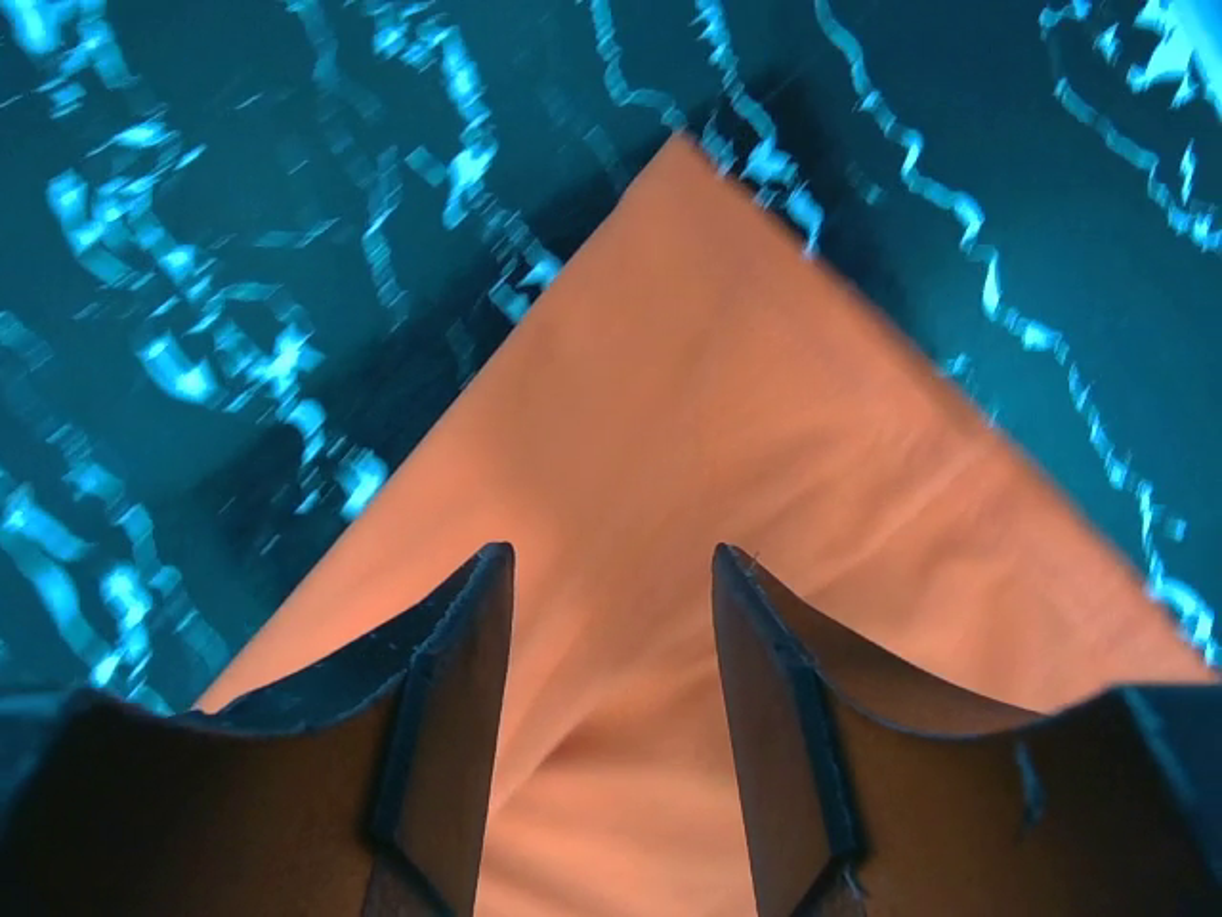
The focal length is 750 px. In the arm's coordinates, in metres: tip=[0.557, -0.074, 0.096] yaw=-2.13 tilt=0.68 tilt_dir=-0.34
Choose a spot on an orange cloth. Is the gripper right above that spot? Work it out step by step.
Orange cloth: at (697, 392)
Where the gripper would land: (655, 483)
Gap right in the picture ≈ 0.012 m
Gap up in the picture ≈ 0.028 m
Picture right, in the arm's axes = (cos(yaw), sin(yaw)) = (cos(-2.13), sin(-2.13)) = (-0.531, -0.848)
Picture up, in the arm's axes = (-sin(yaw), cos(yaw)) = (0.848, -0.531)
Move = gap right · picture right + gap up · picture up = 0.012 · (-0.531, -0.848) + 0.028 · (0.848, -0.531) = (0.017, -0.025) m
New position = tip + move = (0.557, -0.074) + (0.017, -0.025) = (0.574, -0.099) m
Distance to move = √(0.017² + (-0.025)²) = 0.030 m
Lined up (within 0.02 m)? 0.030 ≥ 0.02, so no
